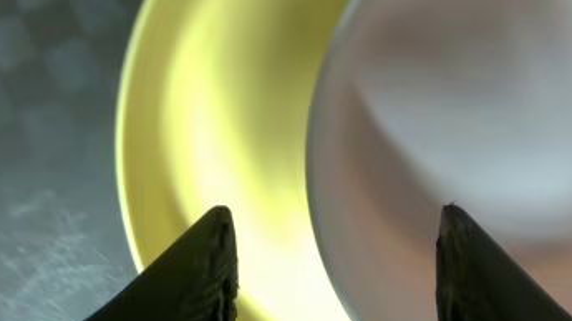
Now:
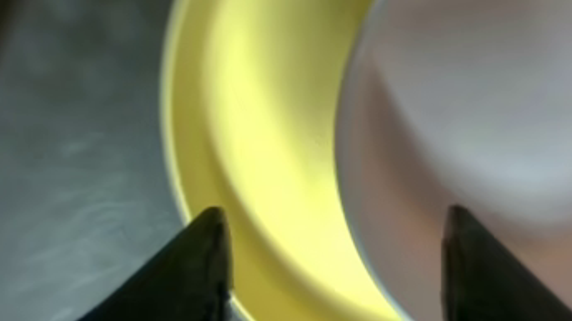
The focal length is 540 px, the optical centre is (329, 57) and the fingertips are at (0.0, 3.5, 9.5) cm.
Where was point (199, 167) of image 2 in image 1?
[152, 205]
